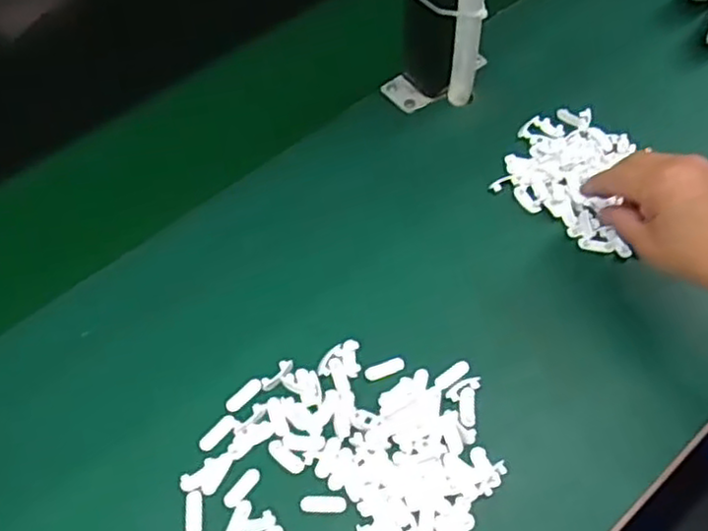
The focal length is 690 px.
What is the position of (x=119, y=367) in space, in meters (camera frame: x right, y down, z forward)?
(-0.166, 0.073, 0.500)

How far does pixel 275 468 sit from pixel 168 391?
3.74 inches

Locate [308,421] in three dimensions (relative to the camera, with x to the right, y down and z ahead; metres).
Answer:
(-0.031, 0.106, 0.472)

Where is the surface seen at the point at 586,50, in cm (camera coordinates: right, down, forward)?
(22.2, -20.6, 66.3)

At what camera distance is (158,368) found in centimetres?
49.8

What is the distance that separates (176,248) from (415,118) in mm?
237

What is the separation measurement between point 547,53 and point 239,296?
0.38 m

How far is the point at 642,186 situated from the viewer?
0.45 metres

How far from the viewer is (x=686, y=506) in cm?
116.3

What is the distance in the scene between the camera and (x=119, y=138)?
697 millimetres

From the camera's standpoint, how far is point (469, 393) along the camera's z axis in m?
0.48

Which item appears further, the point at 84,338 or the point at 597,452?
the point at 84,338

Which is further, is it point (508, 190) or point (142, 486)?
point (508, 190)

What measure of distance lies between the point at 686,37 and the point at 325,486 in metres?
0.53

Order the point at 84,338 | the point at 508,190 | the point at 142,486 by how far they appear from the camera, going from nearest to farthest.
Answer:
the point at 142,486, the point at 84,338, the point at 508,190

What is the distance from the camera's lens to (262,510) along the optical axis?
44.1cm

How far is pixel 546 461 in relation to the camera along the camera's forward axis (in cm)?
45.3

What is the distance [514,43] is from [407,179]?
199 millimetres

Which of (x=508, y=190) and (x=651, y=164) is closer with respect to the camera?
(x=651, y=164)

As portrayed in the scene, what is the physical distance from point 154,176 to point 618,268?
0.46 m

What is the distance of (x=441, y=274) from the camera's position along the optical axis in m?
0.53

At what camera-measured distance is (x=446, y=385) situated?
1.579 ft

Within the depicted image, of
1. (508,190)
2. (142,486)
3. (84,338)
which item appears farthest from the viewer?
(508,190)
